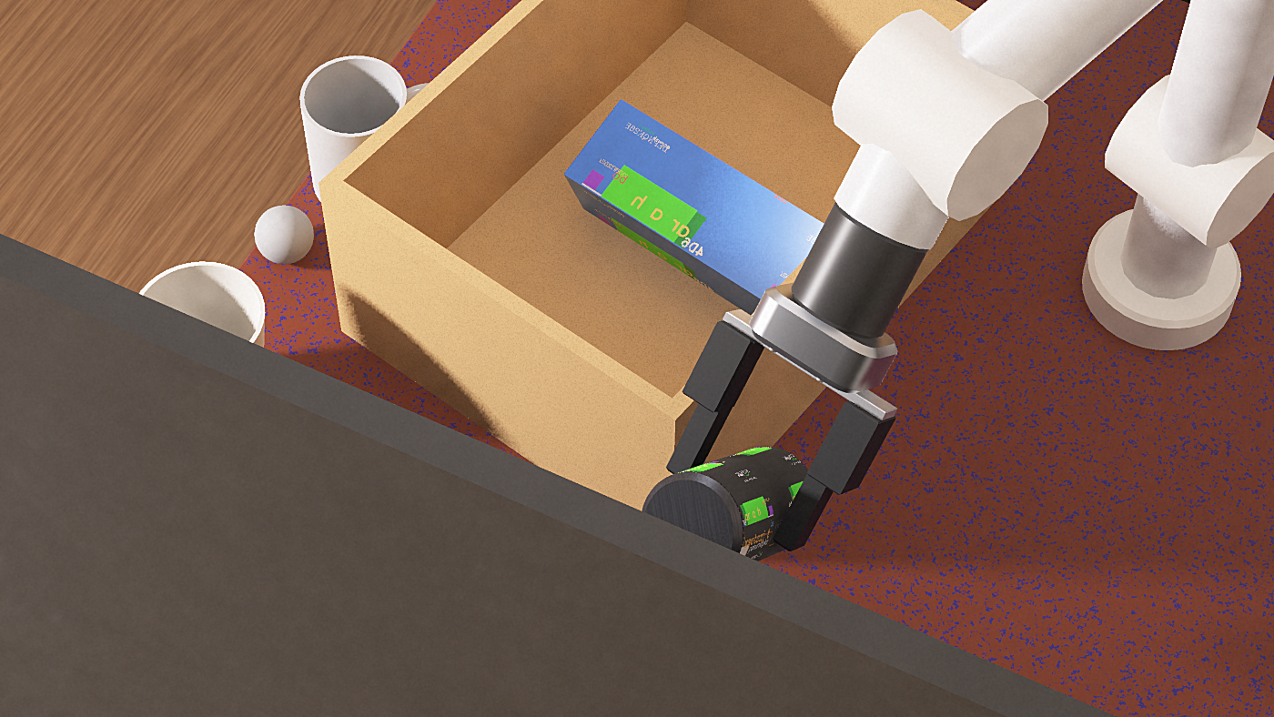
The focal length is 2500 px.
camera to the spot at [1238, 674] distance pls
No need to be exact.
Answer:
1.6 m
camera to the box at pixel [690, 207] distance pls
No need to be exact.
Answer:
1.8 m
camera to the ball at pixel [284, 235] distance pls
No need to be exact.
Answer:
1.8 m
